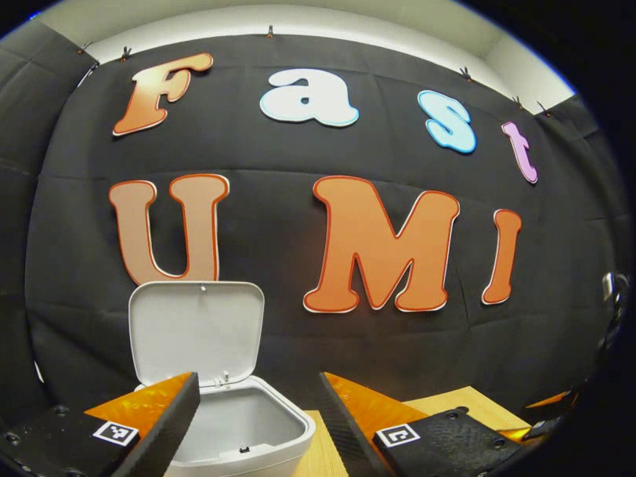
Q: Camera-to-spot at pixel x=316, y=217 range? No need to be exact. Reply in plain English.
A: Roughly 549 mm from the viewpoint.
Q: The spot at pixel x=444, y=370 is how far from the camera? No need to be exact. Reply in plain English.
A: It's roughly 627 mm from the lens.
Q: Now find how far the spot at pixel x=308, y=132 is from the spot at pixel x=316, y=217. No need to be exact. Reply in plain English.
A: Looks like 238 mm.
